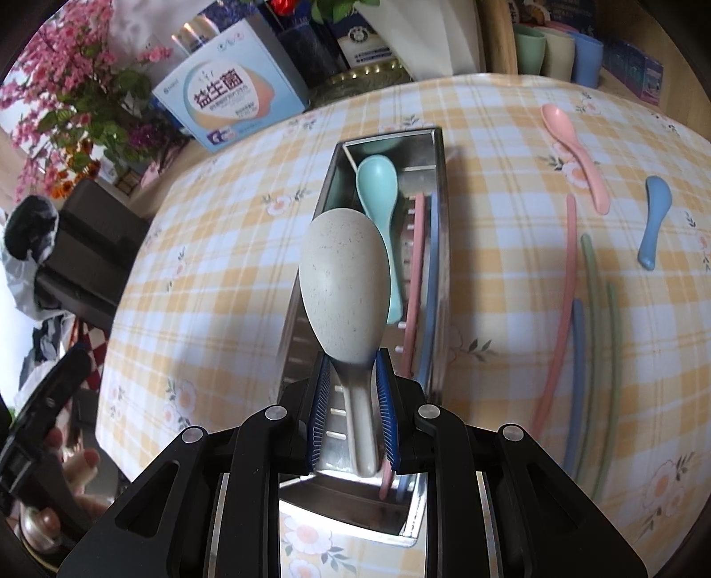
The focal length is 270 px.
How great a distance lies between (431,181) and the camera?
8.63 inches

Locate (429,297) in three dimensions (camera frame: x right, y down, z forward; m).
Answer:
(0.053, 0.001, 0.178)

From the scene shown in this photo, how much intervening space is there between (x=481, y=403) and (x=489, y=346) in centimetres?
3.5

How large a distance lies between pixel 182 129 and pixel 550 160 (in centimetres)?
96.9

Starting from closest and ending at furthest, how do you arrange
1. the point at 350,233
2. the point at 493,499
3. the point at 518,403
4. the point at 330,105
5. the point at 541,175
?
the point at 493,499 < the point at 350,233 < the point at 518,403 < the point at 541,175 < the point at 330,105

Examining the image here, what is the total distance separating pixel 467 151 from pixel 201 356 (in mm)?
327

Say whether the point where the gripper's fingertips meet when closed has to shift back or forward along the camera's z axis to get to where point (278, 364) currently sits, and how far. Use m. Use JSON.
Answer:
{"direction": "forward", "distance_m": 0.025}

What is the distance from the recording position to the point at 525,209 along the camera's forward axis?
178mm

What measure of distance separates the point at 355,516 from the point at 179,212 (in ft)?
1.617

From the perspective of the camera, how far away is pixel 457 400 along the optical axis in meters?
0.147

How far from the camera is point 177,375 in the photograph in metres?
0.241

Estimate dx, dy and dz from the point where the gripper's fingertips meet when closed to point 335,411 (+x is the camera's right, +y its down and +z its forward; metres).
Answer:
(-0.011, 0.039, 0.039)

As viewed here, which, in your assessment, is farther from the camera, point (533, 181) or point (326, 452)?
point (533, 181)

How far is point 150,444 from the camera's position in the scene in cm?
22.0

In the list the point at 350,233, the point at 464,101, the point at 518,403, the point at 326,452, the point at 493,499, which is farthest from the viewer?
the point at 464,101

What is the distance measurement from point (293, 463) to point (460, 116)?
34.2 cm

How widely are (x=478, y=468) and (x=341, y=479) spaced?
120 millimetres

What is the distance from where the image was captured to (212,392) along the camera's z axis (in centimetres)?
21.5

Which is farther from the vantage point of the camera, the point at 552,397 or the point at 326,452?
the point at 326,452

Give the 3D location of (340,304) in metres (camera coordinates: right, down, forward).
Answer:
(-0.004, 0.004, 0.108)

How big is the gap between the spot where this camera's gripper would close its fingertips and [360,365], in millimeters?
18

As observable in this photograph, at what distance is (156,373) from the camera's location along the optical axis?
257 mm

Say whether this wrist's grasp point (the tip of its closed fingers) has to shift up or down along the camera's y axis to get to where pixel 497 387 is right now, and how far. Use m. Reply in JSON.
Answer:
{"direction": "down", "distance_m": 0.019}

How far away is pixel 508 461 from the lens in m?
0.052

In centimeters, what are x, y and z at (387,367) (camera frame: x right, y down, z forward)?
(1.4, 2.8, 10.2)

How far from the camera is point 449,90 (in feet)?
0.873

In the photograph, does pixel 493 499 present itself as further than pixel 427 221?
No
